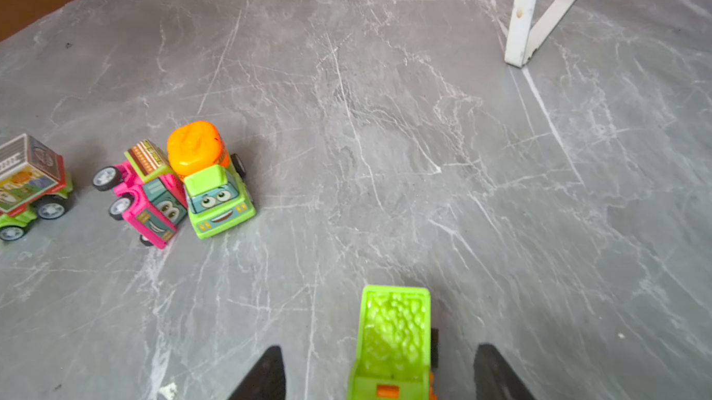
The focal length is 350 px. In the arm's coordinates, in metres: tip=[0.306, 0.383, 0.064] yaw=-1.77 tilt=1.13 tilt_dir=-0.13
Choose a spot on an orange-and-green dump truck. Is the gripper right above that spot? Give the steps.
Orange-and-green dump truck: pixel (392, 373)
Where the gripper would land: (386, 374)
Error right in the picture ≈ 0.002 m
Error up in the picture ≈ 0.000 m
Picture right, in the arm's axes = (cos(yaw), sin(yaw)) = (cos(-1.77), sin(-1.77)) = (-0.198, -0.980)
Picture up, in the arm's axes = (-sin(yaw), cos(yaw)) = (0.980, -0.198)
Move = error right · picture right + error up · picture up = 0.002 · (-0.198, -0.980) + 0.000 · (0.980, -0.198) = (0.000, -0.002) m
Goal = tip + move = (0.306, 0.383) + (0.000, -0.002) = (0.306, 0.381) m
Distance to move = √(0.000² + (-0.002)²) = 0.002 m
Lined up (within 0.02 m)? 0.002 < 0.02, so yes
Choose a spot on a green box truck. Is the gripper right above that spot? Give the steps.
Green box truck: pixel (15, 187)
Where the gripper would land: (386, 374)
Error right in the picture ≈ -0.198 m
Error up in the picture ≈ 0.088 m
Picture right, in the arm's axes = (cos(yaw), sin(yaw)) = (cos(-1.77), sin(-1.77)) = (-0.198, -0.980)
Picture up, in the arm's axes = (-sin(yaw), cos(yaw)) = (0.980, -0.198)
Move = error right · picture right + error up · picture up = -0.198 · (-0.198, -0.980) + 0.088 · (0.980, -0.198) = (0.125, 0.177) m
Goal = tip + move = (0.306, 0.383) + (0.125, 0.177) = (0.431, 0.560) m
Distance to move = √(0.125² + 0.177²) = 0.217 m
Lined up (within 0.02 m)? 0.217 ≥ 0.02, so no
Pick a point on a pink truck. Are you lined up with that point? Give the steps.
Pink truck: pixel (147, 197)
Where the gripper would land: (386, 374)
Error right in the picture ≈ -0.117 m
Error up in the picture ≈ 0.075 m
Picture right, in the arm's axes = (cos(yaw), sin(yaw)) = (cos(-1.77), sin(-1.77)) = (-0.198, -0.980)
Picture up, in the arm's axes = (-sin(yaw), cos(yaw)) = (0.980, -0.198)
Move = error right · picture right + error up · picture up = -0.117 · (-0.198, -0.980) + 0.075 · (0.980, -0.198) = (0.097, 0.100) m
Goal = tip + move = (0.306, 0.383) + (0.097, 0.100) = (0.403, 0.483) m
Distance to move = √(0.097² + 0.100²) = 0.139 m
Lined up (within 0.02 m)? 0.139 ≥ 0.02, so no
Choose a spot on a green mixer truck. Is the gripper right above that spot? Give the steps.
Green mixer truck: pixel (212, 184)
Where the gripper would land: (386, 374)
Error right in the picture ≈ -0.083 m
Error up in the picture ≈ 0.077 m
Picture right, in the arm's axes = (cos(yaw), sin(yaw)) = (cos(-1.77), sin(-1.77)) = (-0.198, -0.980)
Picture up, in the arm's axes = (-sin(yaw), cos(yaw)) = (0.980, -0.198)
Move = error right · picture right + error up · picture up = -0.083 · (-0.198, -0.980) + 0.077 · (0.980, -0.198) = (0.092, 0.066) m
Goal = tip + move = (0.306, 0.383) + (0.092, 0.066) = (0.398, 0.449) m
Distance to move = √(0.092² + 0.066²) = 0.113 m
Lined up (within 0.02 m)? 0.113 ≥ 0.02, so no
